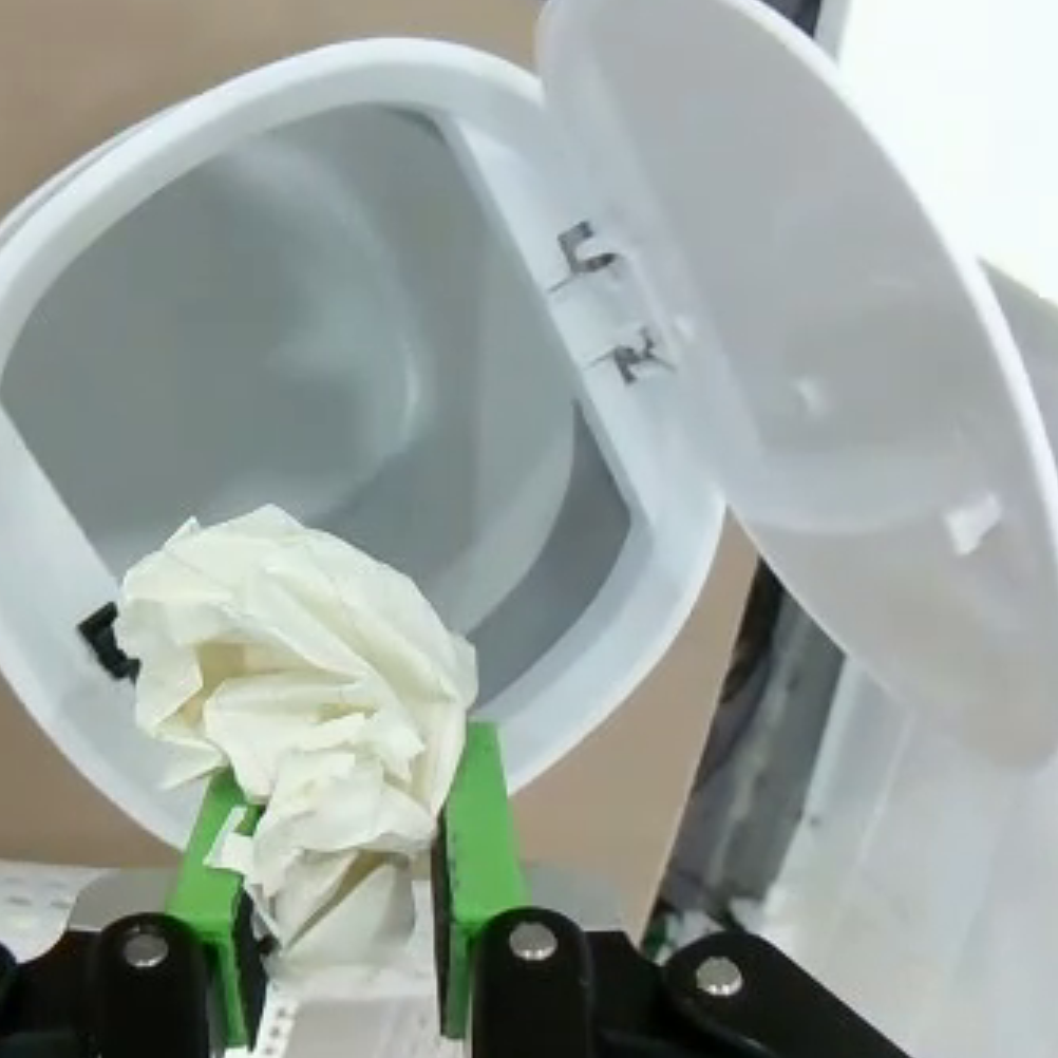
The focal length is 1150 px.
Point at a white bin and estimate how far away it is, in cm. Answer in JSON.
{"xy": [432, 299], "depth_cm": 28.9}
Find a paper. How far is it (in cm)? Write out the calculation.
Pixel: (299, 669)
Edge pixels: (220, 527), (411, 884)
Size in the image = √((411 - 220)² + (884 - 527)²) = 405 px
Real size ≈ 4.7 cm
Distance from the camera = focal length × real size / size in the image = 1150 × 4.7 / 405 = 13.3 cm
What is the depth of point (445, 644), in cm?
13.2
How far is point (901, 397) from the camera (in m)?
0.111
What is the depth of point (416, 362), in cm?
30.1
